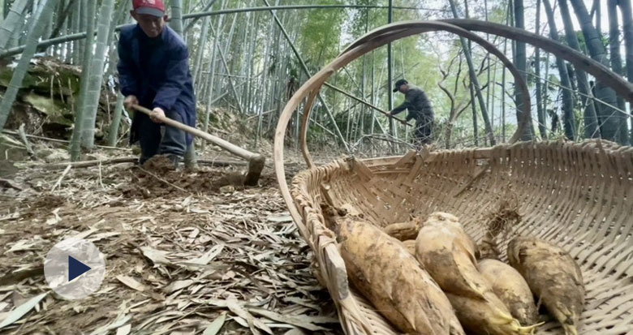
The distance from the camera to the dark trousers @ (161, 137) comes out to 2.82 meters.
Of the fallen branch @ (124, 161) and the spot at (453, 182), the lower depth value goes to the spot at (453, 182).
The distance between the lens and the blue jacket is 2.63 meters.
